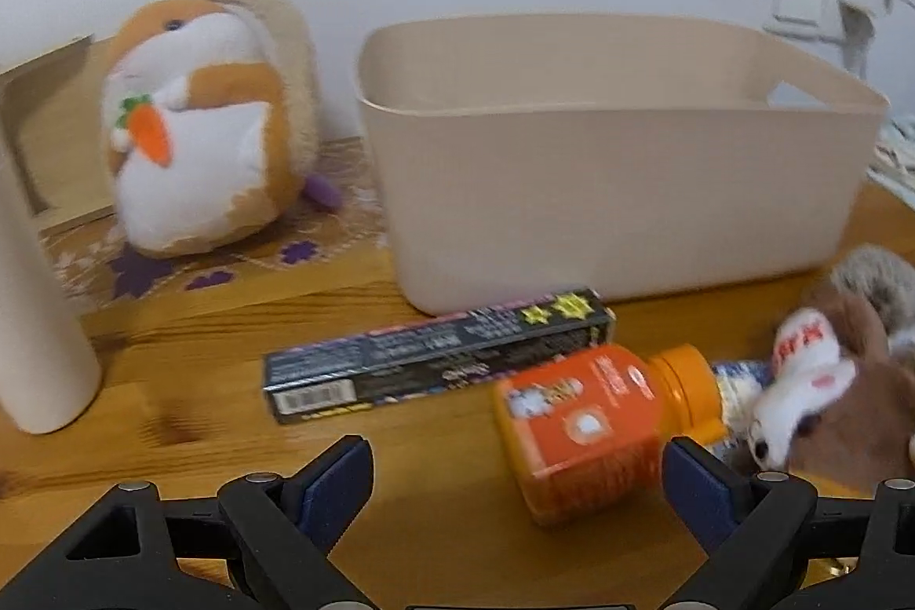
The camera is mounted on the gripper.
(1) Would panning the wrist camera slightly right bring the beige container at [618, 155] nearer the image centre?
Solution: Yes
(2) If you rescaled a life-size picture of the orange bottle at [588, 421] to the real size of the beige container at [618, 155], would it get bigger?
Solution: Yes
